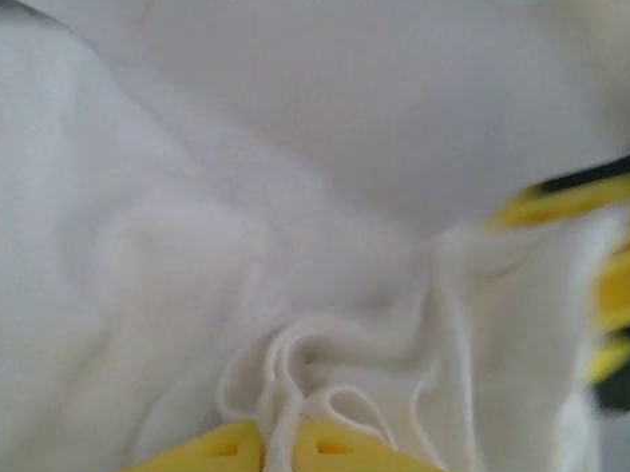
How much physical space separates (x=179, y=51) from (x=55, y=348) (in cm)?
16.0

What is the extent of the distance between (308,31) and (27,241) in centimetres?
22.2

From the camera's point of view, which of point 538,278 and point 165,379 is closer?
point 538,278

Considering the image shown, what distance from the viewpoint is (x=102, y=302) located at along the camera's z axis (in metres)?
0.196

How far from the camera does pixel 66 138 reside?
21.1cm

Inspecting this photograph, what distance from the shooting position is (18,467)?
0.523 ft

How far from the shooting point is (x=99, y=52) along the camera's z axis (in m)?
0.235

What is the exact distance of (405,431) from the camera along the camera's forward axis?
4.17 inches

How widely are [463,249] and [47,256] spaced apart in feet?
0.487

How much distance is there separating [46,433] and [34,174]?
98 millimetres

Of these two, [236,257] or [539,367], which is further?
[236,257]

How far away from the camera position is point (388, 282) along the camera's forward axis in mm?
296

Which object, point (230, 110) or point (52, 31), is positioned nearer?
point (52, 31)

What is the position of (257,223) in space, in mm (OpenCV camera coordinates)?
(-28, -6, 256)

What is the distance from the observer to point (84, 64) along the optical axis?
228 mm

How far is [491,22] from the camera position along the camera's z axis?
50.3 centimetres

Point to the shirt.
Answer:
(304, 373)

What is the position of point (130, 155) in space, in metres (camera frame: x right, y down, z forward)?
(-0.081, -0.035, 0.226)
